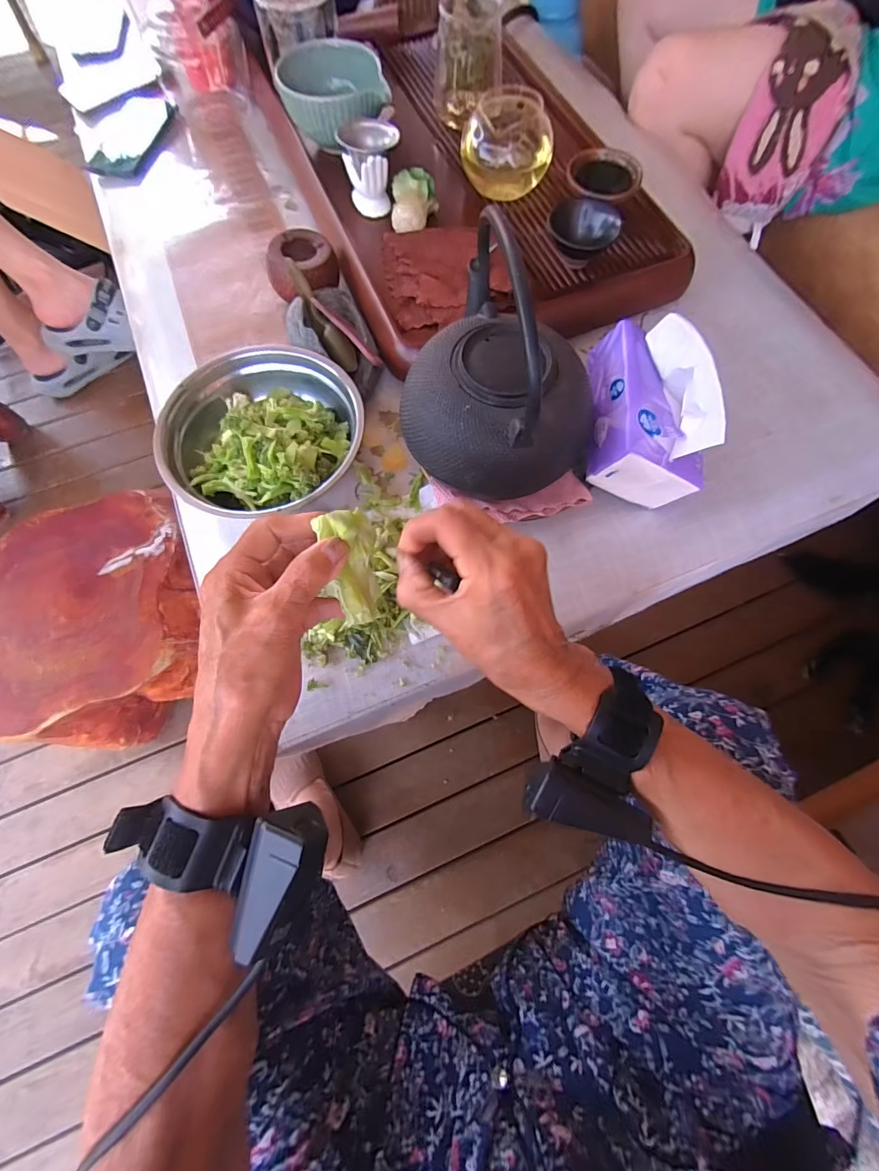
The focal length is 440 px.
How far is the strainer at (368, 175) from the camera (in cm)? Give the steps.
Edge pixels: (370, 119), (370, 219)
Actual span ≈ 11.7 cm
Apparent span = 219 - 119 = 100 px
Distance from the camera = focal length · actual span / apparent span = 440 · 11.7 / 100 = 51.5 cm
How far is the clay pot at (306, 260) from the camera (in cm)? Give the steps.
Edge pixels: (267, 273), (334, 250)
Actual span ≈ 8.5 cm
Apparent span = √((334 - 267)² + (273 - 250)²) = 71 px
Distance from the camera = focal length · actual span / apparent span = 440 · 8.5 / 71 = 52.7 cm
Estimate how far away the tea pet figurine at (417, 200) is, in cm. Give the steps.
Edge pixels: (414, 167), (414, 232)
Actual span ≈ 7.5 cm
Apparent span = 232 - 167 = 65 px
Distance from the camera = focal length · actual span / apparent span = 440 · 7.5 / 65 = 50.8 cm
